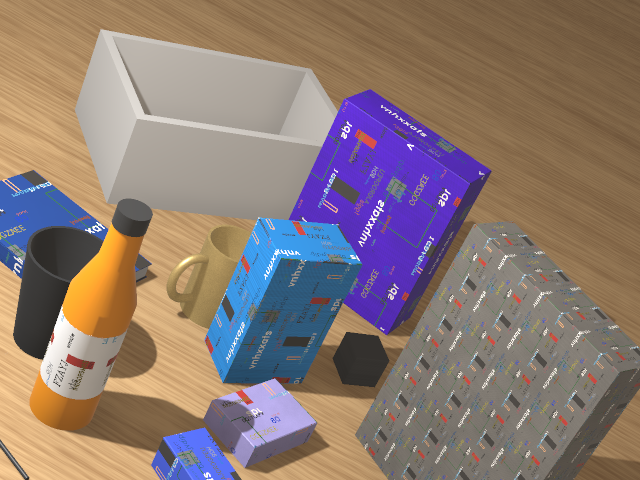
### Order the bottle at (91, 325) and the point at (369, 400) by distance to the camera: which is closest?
The bottle at (91, 325)

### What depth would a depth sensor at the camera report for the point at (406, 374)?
45.1 inches

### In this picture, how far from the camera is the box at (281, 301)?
45.2 inches

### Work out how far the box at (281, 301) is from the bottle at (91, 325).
8.7 inches

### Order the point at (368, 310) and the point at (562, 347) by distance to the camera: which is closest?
The point at (562, 347)

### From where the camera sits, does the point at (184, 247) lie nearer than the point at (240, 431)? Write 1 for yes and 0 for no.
0

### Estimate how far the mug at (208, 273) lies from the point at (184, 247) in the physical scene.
5.7 inches

